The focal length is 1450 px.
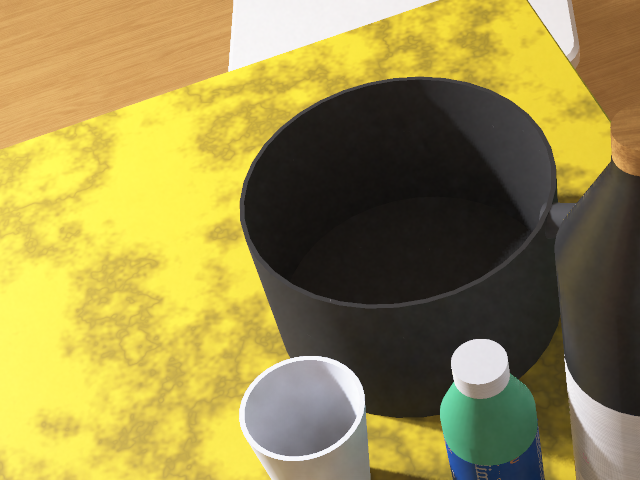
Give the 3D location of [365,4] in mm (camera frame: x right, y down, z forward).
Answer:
(59, -306, 1885)

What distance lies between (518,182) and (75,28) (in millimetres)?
1877

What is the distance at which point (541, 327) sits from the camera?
92.5cm

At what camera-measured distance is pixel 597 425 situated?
2.434ft

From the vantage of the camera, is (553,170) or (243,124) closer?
(553,170)

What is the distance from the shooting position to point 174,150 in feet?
3.743

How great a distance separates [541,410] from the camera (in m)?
0.915

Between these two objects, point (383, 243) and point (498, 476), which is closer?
point (498, 476)

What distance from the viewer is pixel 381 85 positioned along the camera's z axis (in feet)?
3.205

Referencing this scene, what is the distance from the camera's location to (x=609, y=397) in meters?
0.715

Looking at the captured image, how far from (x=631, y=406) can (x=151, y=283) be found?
1.437 ft

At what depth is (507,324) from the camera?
0.887 meters

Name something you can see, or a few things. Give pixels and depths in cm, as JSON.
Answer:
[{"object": "bottle", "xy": [489, 418], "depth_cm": 77.3}]

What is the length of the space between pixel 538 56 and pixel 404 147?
18.1 cm

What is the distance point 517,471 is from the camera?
2.629 feet

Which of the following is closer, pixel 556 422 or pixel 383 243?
pixel 556 422

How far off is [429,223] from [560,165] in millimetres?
107

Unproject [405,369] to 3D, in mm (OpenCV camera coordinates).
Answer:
(52, 79, 889)
